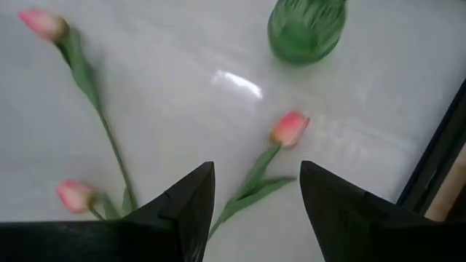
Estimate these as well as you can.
Input: distance from fingertips to the pink tulip seen at (287,132)? Answer in a sentence.
Output: Distance is 15.7 centimetres.
Input: distance from fingertips to the green vase? Answer in a sentence.
Output: Distance is 15.2 centimetres.
Input: distance from fingertips to the leaf seen at (256,172)? Answer in a sentence.
Output: Distance is 17.5 centimetres.
Input: distance from fingertips to the green stem seen at (103,117)? Answer in a sentence.
Output: Distance is 27.8 centimetres.
